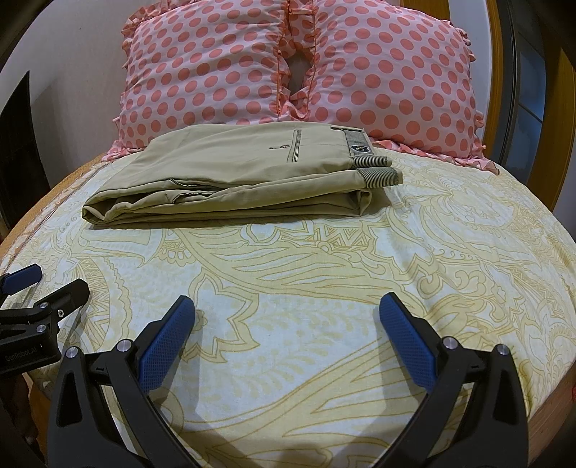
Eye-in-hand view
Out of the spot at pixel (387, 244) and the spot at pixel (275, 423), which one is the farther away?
the spot at pixel (387, 244)

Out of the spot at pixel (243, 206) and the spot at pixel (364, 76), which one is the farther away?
the spot at pixel (364, 76)

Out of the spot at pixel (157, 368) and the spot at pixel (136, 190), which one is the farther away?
the spot at pixel (136, 190)

